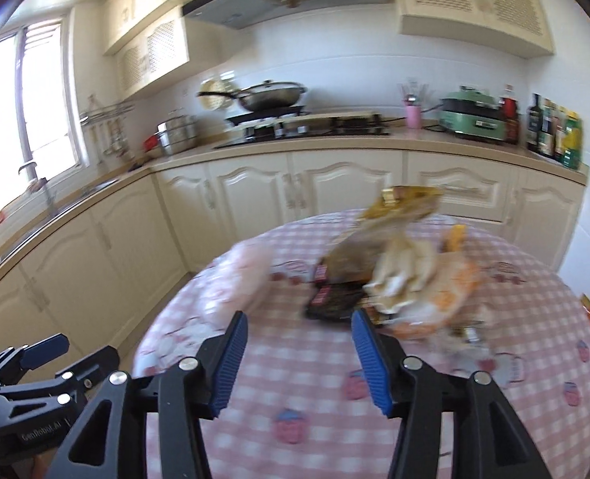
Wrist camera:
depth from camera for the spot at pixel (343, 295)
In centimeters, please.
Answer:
24.5 cm
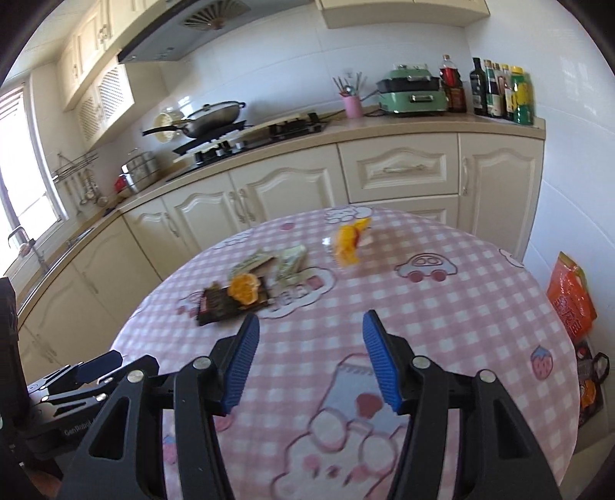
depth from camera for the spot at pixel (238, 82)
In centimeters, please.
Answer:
102.0 cm
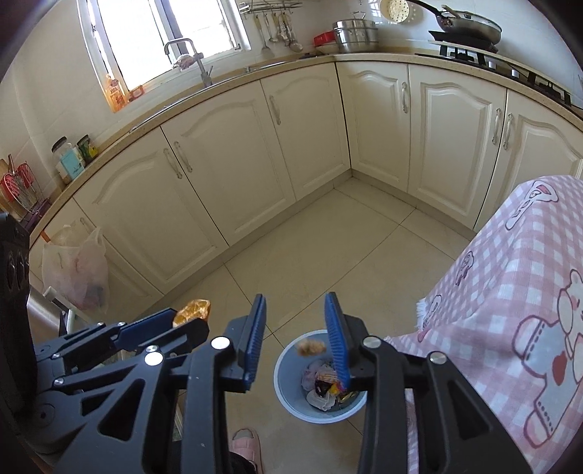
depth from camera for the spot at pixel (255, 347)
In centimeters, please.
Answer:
8.3 cm
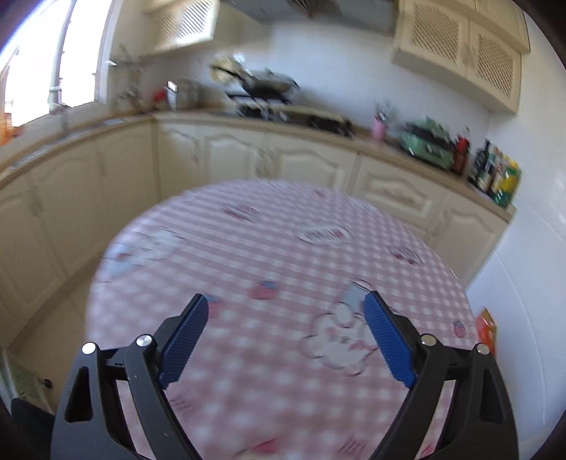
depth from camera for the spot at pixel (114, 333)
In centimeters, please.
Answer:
14.9 cm
